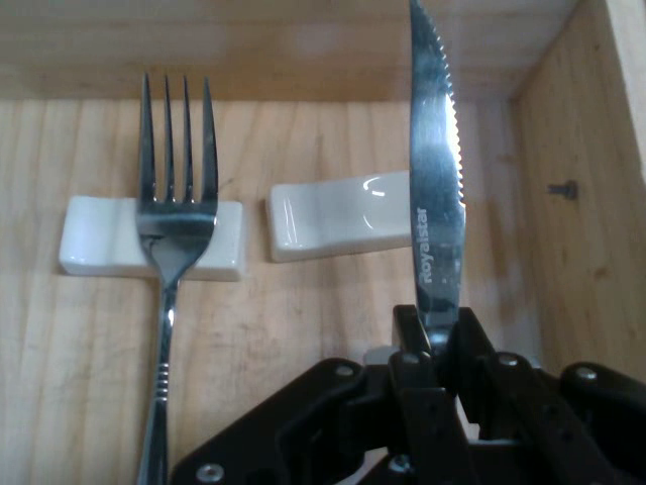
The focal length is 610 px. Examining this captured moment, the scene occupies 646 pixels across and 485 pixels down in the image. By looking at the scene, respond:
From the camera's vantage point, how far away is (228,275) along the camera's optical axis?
0.859ft

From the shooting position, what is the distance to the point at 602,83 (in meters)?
0.225

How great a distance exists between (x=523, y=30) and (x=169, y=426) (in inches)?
8.59

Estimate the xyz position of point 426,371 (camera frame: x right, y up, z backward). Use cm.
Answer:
(2.3, -2.9, -13.5)

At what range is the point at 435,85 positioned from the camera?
170 mm

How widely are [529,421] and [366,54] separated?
197 mm

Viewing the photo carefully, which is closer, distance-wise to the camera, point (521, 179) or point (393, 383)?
point (393, 383)

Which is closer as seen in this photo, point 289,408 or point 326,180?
point 289,408

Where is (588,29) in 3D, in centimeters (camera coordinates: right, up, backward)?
(10.1, 8.1, -23.4)

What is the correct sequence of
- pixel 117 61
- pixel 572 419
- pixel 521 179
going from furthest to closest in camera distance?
pixel 521 179 > pixel 117 61 > pixel 572 419

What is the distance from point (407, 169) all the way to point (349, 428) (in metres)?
0.179

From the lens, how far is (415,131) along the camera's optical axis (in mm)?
171

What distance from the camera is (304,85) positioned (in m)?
0.288

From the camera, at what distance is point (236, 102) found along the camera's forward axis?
29.8 centimetres

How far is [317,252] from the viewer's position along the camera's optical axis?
0.267m

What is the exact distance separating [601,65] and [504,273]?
9.6 centimetres

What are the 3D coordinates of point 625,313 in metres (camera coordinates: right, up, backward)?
(0.103, -0.025, -0.210)

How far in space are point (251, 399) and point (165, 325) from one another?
47 millimetres

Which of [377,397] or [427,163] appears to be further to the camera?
[427,163]

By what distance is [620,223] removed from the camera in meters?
0.213

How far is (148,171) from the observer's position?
0.255 metres

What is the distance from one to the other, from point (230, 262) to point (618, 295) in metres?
0.148

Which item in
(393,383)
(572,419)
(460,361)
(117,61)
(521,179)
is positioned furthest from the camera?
(521,179)
